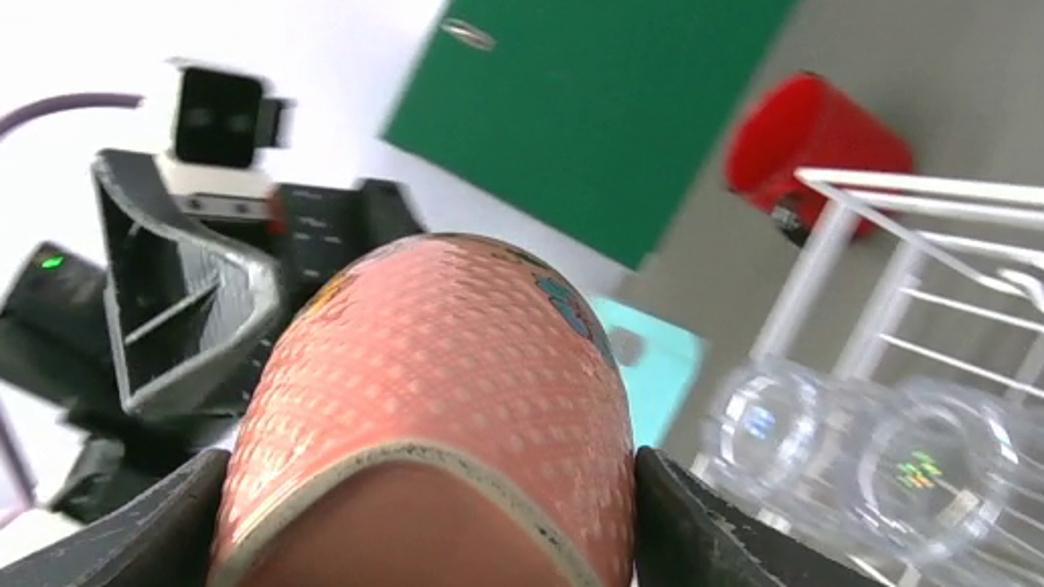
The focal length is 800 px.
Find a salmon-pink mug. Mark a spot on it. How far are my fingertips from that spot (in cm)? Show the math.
Where the fingertips would meet: pixel (439, 464), depth ≈ 14.9 cm
Salmon-pink mug: pixel (421, 573), depth ≈ 10.7 cm
Ahead = object depth − fingertip depth = 10.7 − 14.9 = -4.2 cm
Right of the fingertips ≈ -0.1 cm
Down from the fingertips ≈ 0.9 cm
Straight-line distance = √(ahead² + right² + down²) = √((-4.2)² + (-0.1)² + 0.9²) = 4.3 cm
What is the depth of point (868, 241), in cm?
51.5
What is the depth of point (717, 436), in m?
0.38
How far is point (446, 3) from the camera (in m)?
0.70
